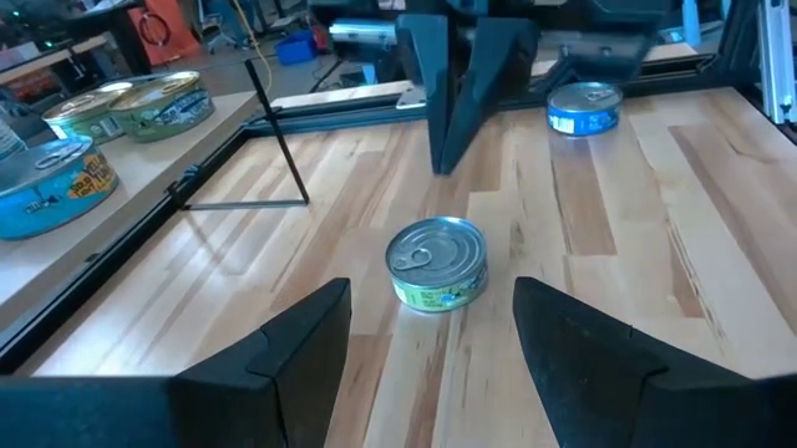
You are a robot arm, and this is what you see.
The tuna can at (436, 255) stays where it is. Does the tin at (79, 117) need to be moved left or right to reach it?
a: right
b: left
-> a
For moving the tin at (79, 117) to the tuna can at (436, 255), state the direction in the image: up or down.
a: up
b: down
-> b
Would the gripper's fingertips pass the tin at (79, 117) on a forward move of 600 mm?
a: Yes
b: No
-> a
